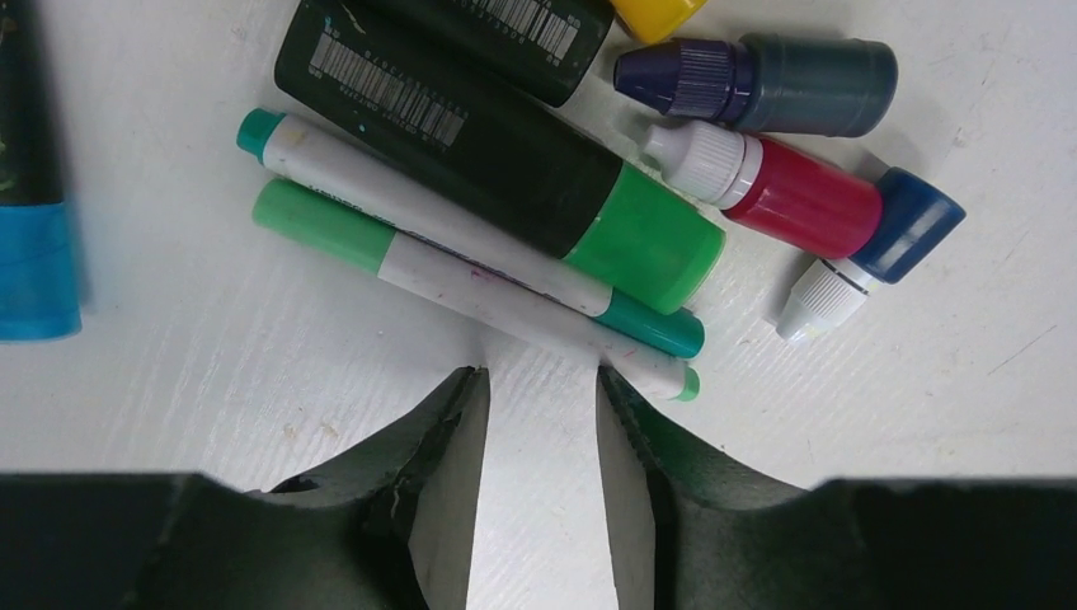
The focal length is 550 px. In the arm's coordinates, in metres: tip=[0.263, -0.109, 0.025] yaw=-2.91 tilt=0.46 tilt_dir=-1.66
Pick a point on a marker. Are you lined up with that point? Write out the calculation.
Marker: at (297, 212)
Spot straight below the gripper: (536, 364)
Error right in the picture: about -0.054 m
Error up in the picture: about 0.048 m
Picture right, in the arm's axes = (cos(yaw), sin(yaw)) = (cos(-2.91), sin(-2.91)) = (-0.973, -0.230)
Picture up, in the arm's axes = (-sin(yaw), cos(yaw)) = (0.230, -0.973)
Move = error right * picture right + error up * picture up = -0.054 * (-0.973, -0.230) + 0.048 * (0.230, -0.973) = (0.064, -0.034) m
New position = tip + move = (0.263, -0.109) + (0.064, -0.034) = (0.327, -0.143) m
Length of the move = sqrt(0.064^2 + (-0.034)^2) = 0.072 m
Lined up (within 0.02 m)? 0.072 >= 0.02, so no
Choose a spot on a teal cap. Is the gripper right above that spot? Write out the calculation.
Teal cap: at (259, 123)
Spot straight below the gripper: (536, 364)
Error right in the picture: about -0.059 m
Error up in the picture: about 0.066 m
Picture right, in the arm's axes = (cos(yaw), sin(yaw)) = (cos(-2.91), sin(-2.91)) = (-0.973, -0.230)
Picture up, in the arm's axes = (-sin(yaw), cos(yaw)) = (0.230, -0.973)
Move = error right * picture right + error up * picture up = -0.059 * (-0.973, -0.230) + 0.066 * (0.230, -0.973) = (0.073, -0.051) m
New position = tip + move = (0.263, -0.109) + (0.073, -0.051) = (0.336, -0.160) m
Length of the move = sqrt(0.073^2 + (-0.051)^2) = 0.089 m
Lined up (within 0.02 m)? 0.089 >= 0.02, so no
